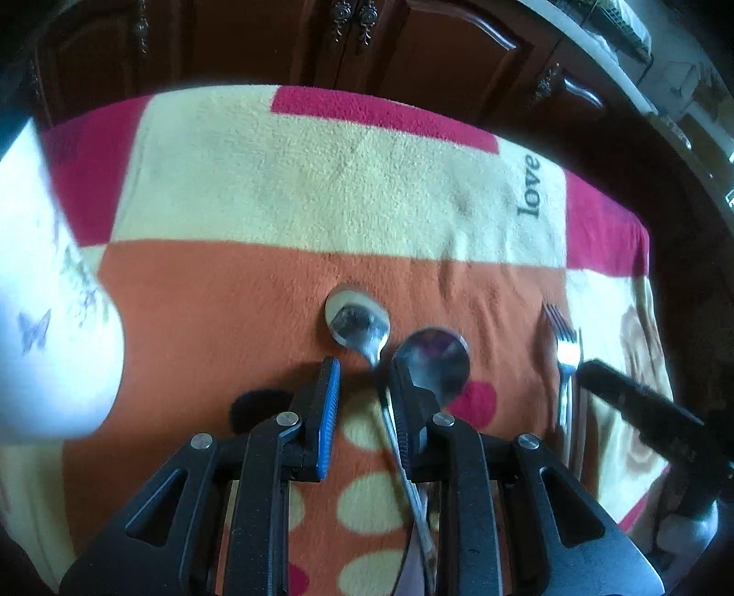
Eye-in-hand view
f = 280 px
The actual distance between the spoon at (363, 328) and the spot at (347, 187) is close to 8.2 cm.
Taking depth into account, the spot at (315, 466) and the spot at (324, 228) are 12.4 cm apart.
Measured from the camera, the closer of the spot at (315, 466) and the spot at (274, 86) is the spot at (315, 466).
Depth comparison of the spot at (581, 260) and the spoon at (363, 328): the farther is the spot at (581, 260).
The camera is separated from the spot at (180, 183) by 13.1 cm.
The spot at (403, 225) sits 16.6 cm from the camera.
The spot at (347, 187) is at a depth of 15.6 cm.
